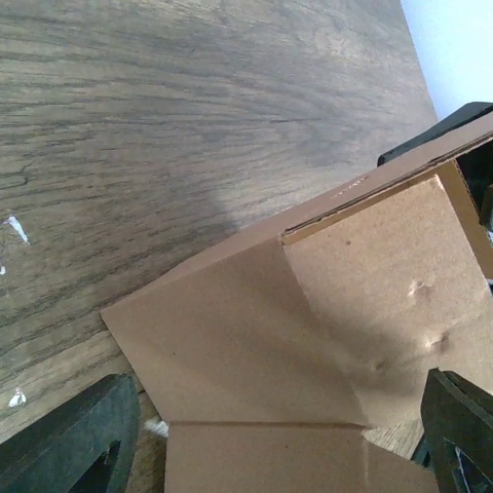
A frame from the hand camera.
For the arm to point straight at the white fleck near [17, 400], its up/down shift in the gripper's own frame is 38 mm down.
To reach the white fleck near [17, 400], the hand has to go left.
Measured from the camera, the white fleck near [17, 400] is 144 mm away.
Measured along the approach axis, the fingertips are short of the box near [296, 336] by 34 mm.
